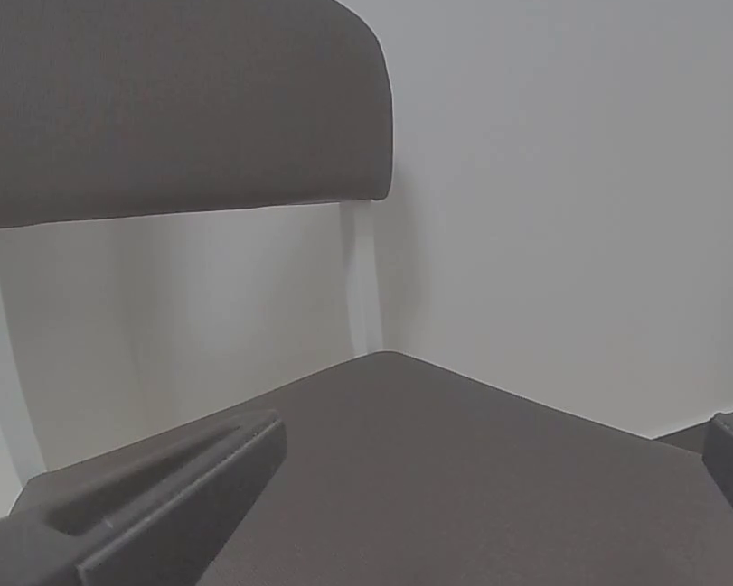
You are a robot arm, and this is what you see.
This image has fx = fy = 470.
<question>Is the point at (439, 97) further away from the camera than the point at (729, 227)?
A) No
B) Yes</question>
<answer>A) No</answer>
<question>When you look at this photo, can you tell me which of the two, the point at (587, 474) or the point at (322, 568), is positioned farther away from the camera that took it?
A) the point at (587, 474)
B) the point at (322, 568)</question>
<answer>A) the point at (587, 474)</answer>
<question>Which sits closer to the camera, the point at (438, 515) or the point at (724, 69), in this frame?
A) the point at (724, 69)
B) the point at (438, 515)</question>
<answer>B) the point at (438, 515)</answer>
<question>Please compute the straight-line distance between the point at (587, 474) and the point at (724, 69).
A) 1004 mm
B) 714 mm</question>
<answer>B) 714 mm</answer>
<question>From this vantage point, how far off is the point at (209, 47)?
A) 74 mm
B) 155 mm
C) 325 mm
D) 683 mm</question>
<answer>C) 325 mm</answer>
